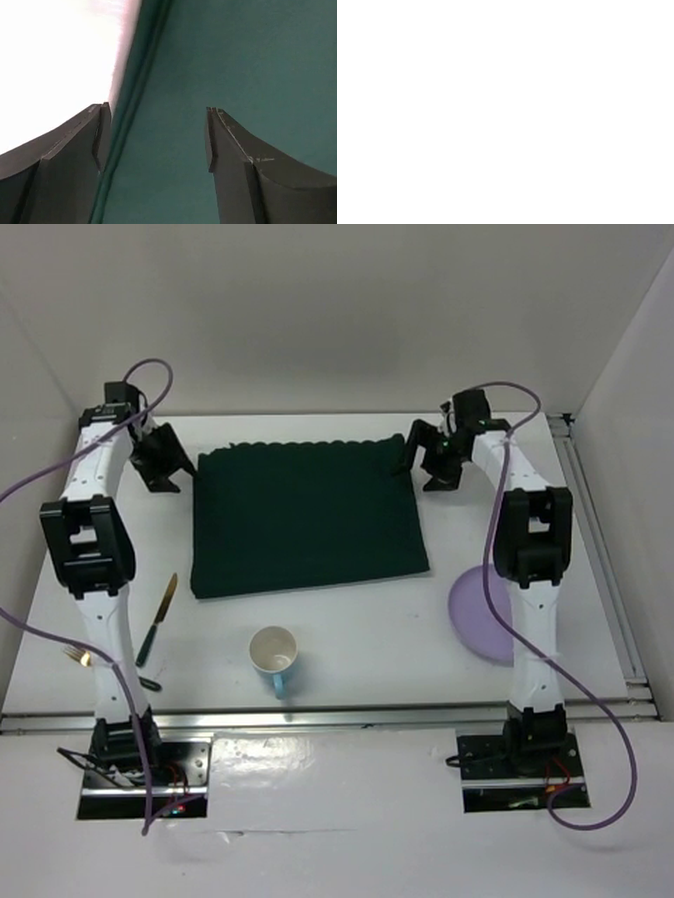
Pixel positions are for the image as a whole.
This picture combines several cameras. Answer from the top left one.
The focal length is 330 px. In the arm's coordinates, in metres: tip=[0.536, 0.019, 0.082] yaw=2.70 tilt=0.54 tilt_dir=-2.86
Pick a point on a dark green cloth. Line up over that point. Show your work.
Dark green cloth: at (301, 41)
Going straight down, the gripper lands at: (124, 67)
Error right in the image ~ 0.128 m
Error up in the image ~ -0.004 m
Image right, in the arm's axes = (cos(yaw), sin(yaw)) = (cos(2.70), sin(2.70)) = (-0.904, 0.427)
Image up, in the arm's axes = (-sin(yaw), cos(yaw)) = (-0.427, -0.904)
Move = error right * image right + error up * image up = 0.128 * (-0.904, 0.427) + (-0.004) * (-0.427, -0.904) = (-0.114, 0.058) m
New position = tip + move = (0.536, 0.019) + (-0.114, 0.058) = (0.422, 0.077) m
Distance to move = sqrt((-0.114)**2 + 0.058**2) = 0.128 m
Lined up to begin with (within 0.02 m)? 0.128 >= 0.02, so no
